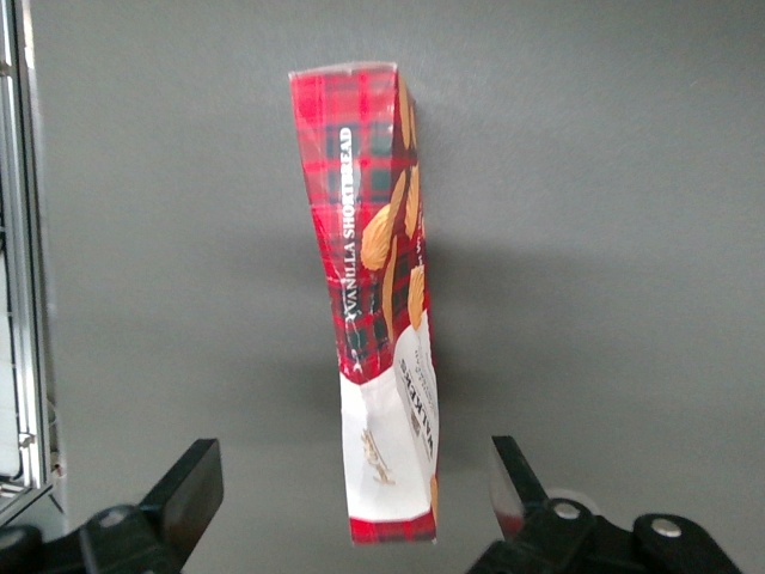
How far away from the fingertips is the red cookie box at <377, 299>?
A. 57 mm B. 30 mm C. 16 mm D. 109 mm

A

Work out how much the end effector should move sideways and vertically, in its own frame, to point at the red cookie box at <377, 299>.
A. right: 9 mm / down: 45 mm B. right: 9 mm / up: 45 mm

B

